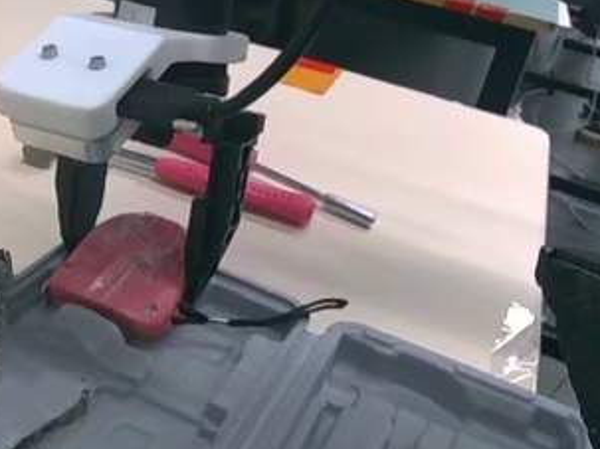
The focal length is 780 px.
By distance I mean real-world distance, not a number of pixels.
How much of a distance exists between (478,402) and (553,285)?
0.243 m

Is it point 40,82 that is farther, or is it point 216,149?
point 216,149

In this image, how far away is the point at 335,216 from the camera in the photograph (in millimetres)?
487

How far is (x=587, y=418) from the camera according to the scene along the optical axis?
0.308 ft

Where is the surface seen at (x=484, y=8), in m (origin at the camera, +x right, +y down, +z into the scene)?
(0.269, -0.320, 1.181)

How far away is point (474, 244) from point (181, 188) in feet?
0.601

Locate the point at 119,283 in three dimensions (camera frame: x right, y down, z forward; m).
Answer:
(-0.077, 0.025, 0.326)

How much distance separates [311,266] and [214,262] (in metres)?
0.093

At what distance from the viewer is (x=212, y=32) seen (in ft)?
1.007

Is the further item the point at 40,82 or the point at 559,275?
the point at 40,82

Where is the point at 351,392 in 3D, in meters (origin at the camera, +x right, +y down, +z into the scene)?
(0.020, 0.068, 0.320)

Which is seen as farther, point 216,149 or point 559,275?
point 216,149

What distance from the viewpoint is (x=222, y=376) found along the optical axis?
311mm

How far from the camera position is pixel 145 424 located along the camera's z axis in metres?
0.280

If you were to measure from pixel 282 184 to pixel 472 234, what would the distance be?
0.404 ft

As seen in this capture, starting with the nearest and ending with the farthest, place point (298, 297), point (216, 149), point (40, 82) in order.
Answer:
point (40, 82) < point (216, 149) < point (298, 297)

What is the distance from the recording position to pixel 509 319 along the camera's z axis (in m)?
0.423

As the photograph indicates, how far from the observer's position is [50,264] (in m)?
0.332

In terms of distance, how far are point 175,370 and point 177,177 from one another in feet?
0.594

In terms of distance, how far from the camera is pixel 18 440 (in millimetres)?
251

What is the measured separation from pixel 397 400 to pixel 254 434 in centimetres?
7.3

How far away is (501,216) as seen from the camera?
0.539 m

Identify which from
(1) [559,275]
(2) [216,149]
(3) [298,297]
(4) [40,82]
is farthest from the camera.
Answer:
(3) [298,297]
